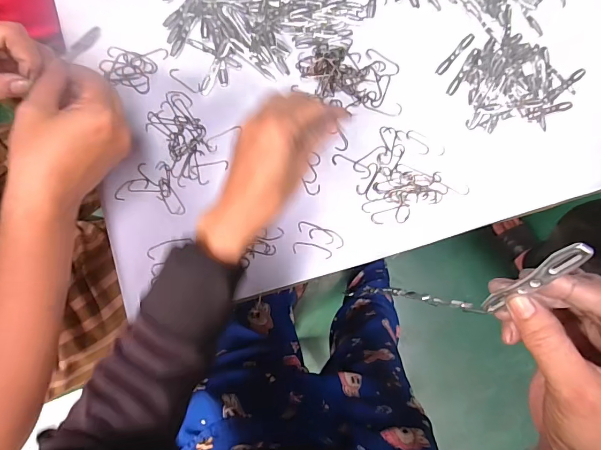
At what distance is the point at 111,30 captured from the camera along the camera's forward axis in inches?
17.89

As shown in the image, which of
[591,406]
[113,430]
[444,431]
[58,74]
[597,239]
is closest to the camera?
[591,406]

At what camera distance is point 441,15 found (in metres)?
0.461

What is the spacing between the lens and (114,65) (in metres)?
0.447

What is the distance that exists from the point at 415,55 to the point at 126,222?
0.378m

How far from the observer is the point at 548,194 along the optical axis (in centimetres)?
42.2

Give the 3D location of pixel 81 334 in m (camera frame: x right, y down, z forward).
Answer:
(-0.247, 0.124, 0.443)

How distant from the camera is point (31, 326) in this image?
11.45 inches

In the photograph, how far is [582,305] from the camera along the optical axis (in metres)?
0.184

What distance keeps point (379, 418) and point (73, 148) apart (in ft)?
1.551

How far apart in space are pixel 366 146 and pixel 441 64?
0.442 feet

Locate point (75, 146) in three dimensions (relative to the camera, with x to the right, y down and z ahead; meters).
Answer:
(-0.161, -0.056, 0.279)

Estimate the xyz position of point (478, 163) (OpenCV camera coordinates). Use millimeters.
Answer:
(200, -69, 434)

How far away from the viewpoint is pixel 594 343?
8.22 inches

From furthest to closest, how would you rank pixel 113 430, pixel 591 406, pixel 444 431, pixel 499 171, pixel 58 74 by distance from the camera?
pixel 444 431, pixel 499 171, pixel 58 74, pixel 113 430, pixel 591 406

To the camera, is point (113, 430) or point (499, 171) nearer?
point (113, 430)

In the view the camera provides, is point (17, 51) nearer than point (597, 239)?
Yes

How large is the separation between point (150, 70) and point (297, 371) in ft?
1.382

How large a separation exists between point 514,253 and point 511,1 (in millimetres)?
863

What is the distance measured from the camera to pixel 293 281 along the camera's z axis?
1.347 feet

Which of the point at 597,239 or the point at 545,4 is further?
the point at 597,239

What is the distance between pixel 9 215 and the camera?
0.280 m

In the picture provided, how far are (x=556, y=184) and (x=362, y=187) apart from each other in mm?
214
